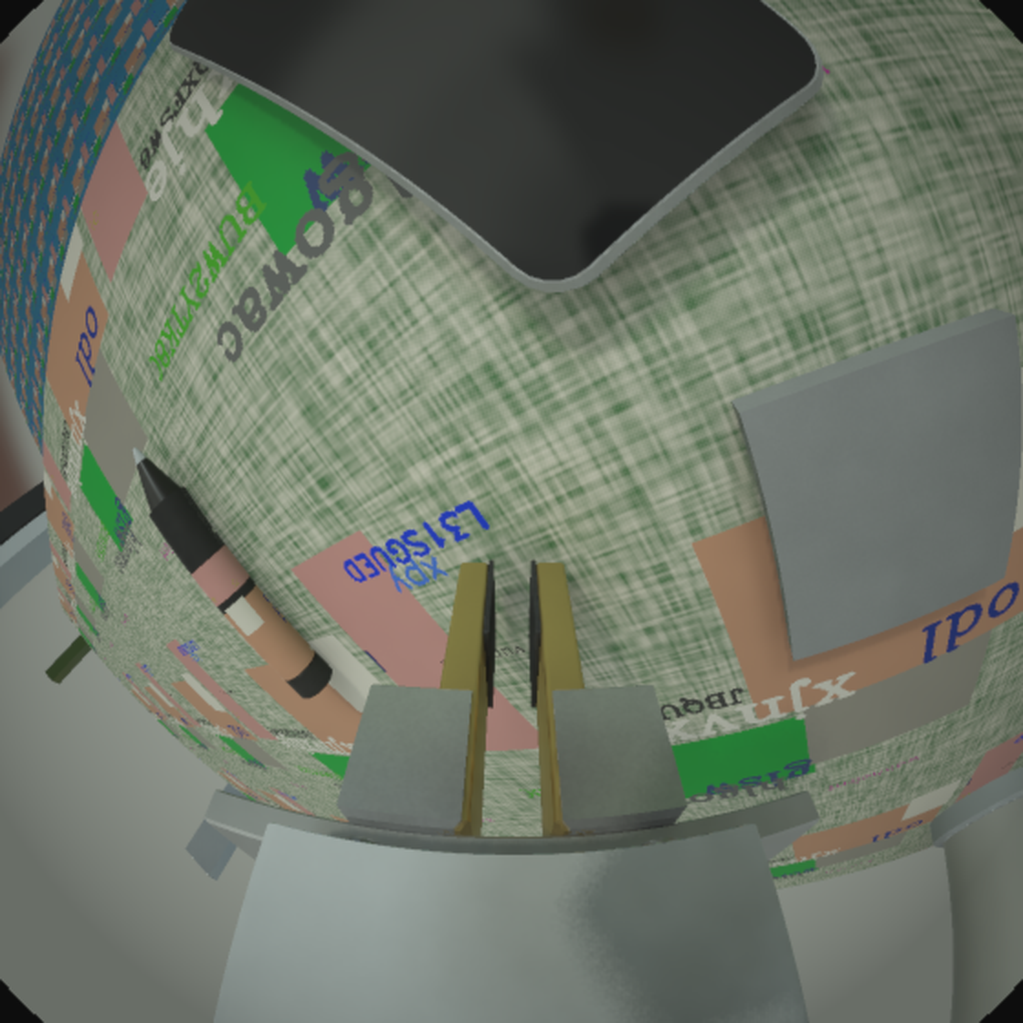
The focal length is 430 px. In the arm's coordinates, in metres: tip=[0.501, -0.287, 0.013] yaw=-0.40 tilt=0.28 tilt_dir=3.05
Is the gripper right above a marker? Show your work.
Marker: pixel (229, 583)
Where the gripper would land: (519, 583)
Gap right in the picture ≈ -0.105 m
Gap up in the picture ≈ -0.019 m
Picture right, in the arm's axes = (cos(yaw), sin(yaw)) = (cos(-0.40), sin(-0.40)) = (0.921, -0.389)
Picture up, in the arm's axes = (-sin(yaw), cos(yaw)) = (0.389, 0.921)
Move = gap right * picture right + gap up * picture up = -0.105 * (0.921, -0.389) + (-0.019) * (0.389, 0.921) = (-0.104, 0.023) m
Goal = tip + move = (0.501, -0.287) + (-0.104, 0.023) = (0.397, -0.264) m
Distance to move = sqrt((-0.104)^2 + 0.023^2) = 0.107 m
Lined up (within 0.02 m)? 0.107 >= 0.02, so no
